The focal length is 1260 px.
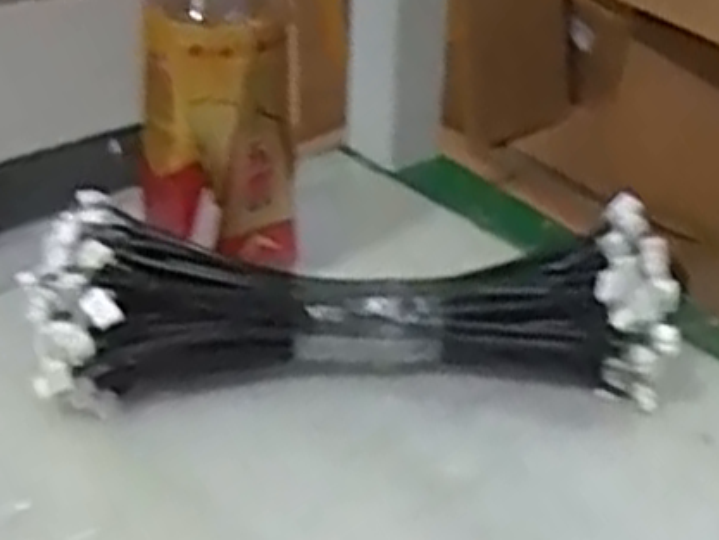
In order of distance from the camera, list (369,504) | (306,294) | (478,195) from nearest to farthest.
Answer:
(369,504) → (306,294) → (478,195)

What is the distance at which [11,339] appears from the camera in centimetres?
56.8

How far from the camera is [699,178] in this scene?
1.647 metres

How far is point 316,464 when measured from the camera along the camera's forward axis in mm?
493

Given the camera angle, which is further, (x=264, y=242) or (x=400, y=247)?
(x=400, y=247)

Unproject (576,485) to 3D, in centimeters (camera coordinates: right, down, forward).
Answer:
(8.5, 8.4, 49.9)

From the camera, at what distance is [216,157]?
1.831ft

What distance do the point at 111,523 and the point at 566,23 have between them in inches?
85.99

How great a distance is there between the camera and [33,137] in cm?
216.6

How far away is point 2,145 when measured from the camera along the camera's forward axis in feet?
7.156

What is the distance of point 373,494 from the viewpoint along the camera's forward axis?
48.6cm

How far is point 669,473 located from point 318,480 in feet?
0.455

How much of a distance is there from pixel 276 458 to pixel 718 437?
183mm

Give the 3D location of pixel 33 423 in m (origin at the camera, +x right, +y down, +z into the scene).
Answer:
(-0.132, 0.062, 0.518)

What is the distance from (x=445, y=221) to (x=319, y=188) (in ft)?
0.302

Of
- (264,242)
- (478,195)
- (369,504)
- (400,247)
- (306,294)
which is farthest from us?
(478,195)

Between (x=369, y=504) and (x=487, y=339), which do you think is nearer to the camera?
(x=369, y=504)

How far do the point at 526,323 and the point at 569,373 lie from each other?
30 millimetres

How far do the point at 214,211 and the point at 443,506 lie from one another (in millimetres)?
176

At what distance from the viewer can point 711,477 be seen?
500 mm

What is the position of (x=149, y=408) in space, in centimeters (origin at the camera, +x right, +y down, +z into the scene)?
(-8.8, 5.7, 53.4)

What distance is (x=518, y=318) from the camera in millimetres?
537

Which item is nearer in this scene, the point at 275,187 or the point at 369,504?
the point at 369,504
